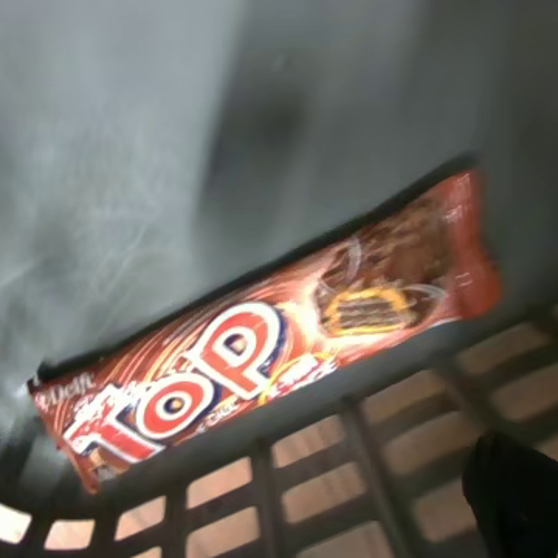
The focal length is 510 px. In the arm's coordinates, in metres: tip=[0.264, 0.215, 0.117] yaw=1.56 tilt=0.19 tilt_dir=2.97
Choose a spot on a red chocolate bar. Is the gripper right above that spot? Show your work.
Red chocolate bar: at (399, 278)
Spot straight below the gripper: (214, 318)
Offset right in the image ≈ 0.061 m
Offset up in the image ≈ 0.015 m
Image right, in the arm's axes = (cos(yaw), sin(yaw)) = (cos(1.56), sin(1.56)) = (0.011, 1.000)
Image up, in the arm's axes = (-sin(yaw), cos(yaw)) = (-1.000, 0.011)
Move = offset right × image right + offset up × image up = 0.061 × (0.011, 1.000) + 0.015 × (-1.000, 0.011) = (-0.014, 0.061) m
Goal = tip + move = (0.264, 0.215) + (-0.014, 0.061) = (0.250, 0.276) m
Length of the move = √((-0.014)² + 0.061²) = 0.063 m
Lined up (within 0.02 m)? 0.063 ≥ 0.02, so no
